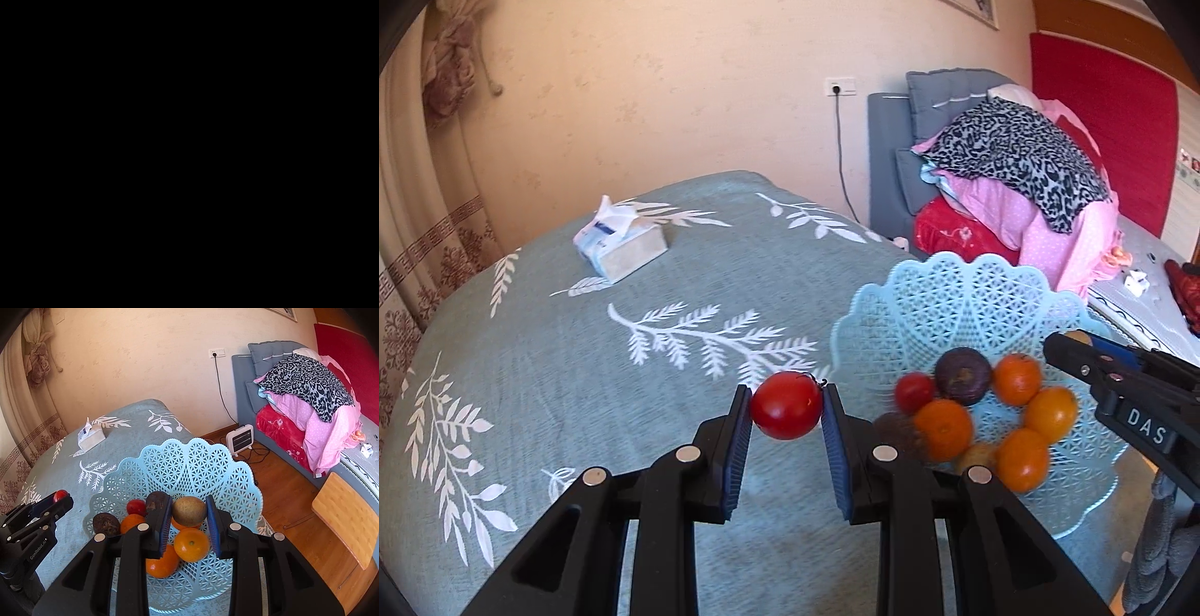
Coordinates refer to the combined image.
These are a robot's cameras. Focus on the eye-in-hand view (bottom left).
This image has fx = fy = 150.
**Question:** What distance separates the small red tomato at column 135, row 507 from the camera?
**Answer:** It's 18.4 centimeters away.

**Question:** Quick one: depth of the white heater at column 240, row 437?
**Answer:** Depth: 124.5 centimeters.

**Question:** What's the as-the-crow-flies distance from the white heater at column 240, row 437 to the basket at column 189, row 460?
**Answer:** Straight line: 115.5 centimeters.

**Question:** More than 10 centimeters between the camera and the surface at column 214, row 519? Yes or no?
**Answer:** No

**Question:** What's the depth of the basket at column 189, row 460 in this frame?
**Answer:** Depth: 21.5 centimeters.

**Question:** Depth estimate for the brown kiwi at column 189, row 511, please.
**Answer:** Depth: 10.7 centimeters.

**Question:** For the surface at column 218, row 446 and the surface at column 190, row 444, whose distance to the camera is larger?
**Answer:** The surface at column 190, row 444 is further.

